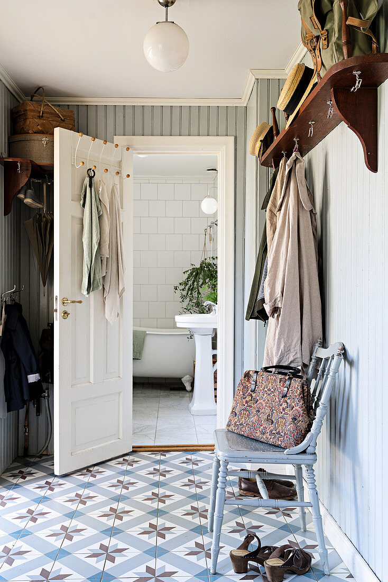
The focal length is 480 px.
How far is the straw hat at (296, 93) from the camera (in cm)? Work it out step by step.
Edge pixels: (313, 69), (285, 117)
Physical size across the view ≈ 23.7 cm
Apparent size = √((313 - 285)² + (117 - 69)²) = 56 px
Depth = focal length · physical size / apparent size = 480 · 23.7 / 56 = 203.1 cm
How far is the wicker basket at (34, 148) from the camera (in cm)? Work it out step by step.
Edge pixels: (9, 149), (53, 149)
Physical size across the view ≈ 29.3 cm
Apparent size = 53 - 9 = 44 px
Depth = focal length · physical size / apparent size = 480 · 29.3 / 44 = 319.6 cm
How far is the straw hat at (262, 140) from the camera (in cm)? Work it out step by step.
Edge pixels: (270, 125), (252, 155)
Physical size across the view ≈ 20.1 cm
Apparent size = √((270 - 252)² + (155 - 125)²) = 35 px
Depth = focal length · physical size / apparent size = 480 · 20.1 / 35 = 275.7 cm
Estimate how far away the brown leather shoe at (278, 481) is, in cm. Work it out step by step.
Edge pixels: (257, 469), (294, 486)
Physical size across the view ≈ 23.5 cm
Apparent size = √((294 - 257)² + (486 - 469)²) = 41 px
Depth = focal length · physical size / apparent size = 480 · 23.5 / 41 = 275.1 cm
